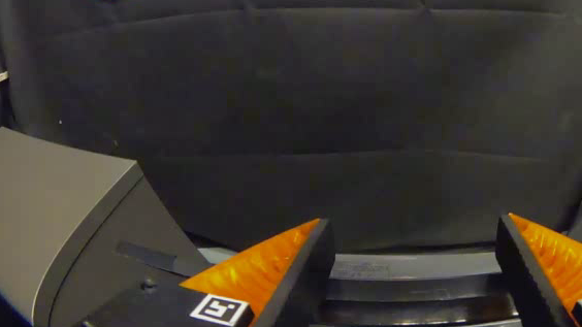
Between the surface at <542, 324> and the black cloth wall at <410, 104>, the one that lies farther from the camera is the black cloth wall at <410, 104>.
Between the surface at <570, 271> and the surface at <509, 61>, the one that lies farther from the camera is the surface at <509, 61>.
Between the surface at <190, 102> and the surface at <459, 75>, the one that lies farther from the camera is the surface at <190, 102>.
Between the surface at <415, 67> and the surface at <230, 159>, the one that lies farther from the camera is the surface at <230, 159>.
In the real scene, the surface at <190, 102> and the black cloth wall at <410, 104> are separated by 44.7 centimeters, point to point.
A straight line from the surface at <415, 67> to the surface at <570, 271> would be 52.0 centimeters long.
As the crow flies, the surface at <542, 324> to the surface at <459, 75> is 55.0 centimeters.
